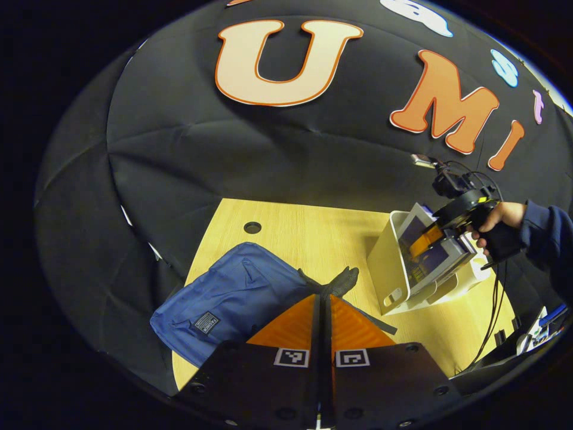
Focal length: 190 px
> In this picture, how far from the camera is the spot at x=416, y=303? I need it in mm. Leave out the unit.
358
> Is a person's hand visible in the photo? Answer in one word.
Yes
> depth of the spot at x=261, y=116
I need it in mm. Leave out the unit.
446
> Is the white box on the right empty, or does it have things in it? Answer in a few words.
It has things in it
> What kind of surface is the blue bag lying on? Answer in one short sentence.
It is lying on a light wood-coloured tabletop.
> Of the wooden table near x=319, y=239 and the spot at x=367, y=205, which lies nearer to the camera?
wooden table near x=319, y=239
